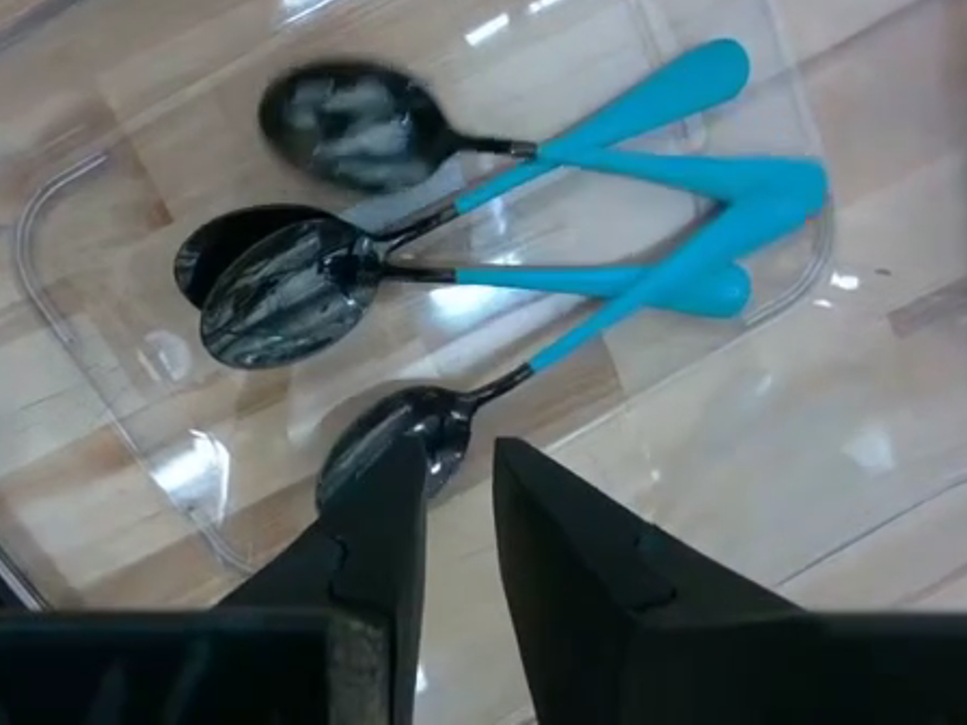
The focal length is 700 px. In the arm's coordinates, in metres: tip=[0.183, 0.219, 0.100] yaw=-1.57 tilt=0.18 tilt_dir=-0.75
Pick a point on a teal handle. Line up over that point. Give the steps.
Teal handle: pixel (700, 80)
Spot straight below the gripper: (387, 330)
Offset right in the picture: about 0.090 m
Offset up in the picture: about 0.074 m
Picture right, in the arm's axes = (cos(yaw), sin(yaw)) = (cos(-1.57), sin(-1.57)) = (0.001, -1.000)
Picture up, in the arm's axes = (-sin(yaw), cos(yaw)) = (1.000, 0.001)
Move = offset right * picture right + offset up * picture up = 0.090 * (0.001, -1.000) + 0.074 * (1.000, 0.001) = (0.074, -0.090) m
New position = tip + move = (0.183, 0.219) + (0.074, -0.090) = (0.257, 0.129) m
Distance to move = sqrt(0.074^2 + (-0.090)^2) = 0.117 m
Lined up before moving (within 0.02 m)? 0.117 >= 0.02, so no
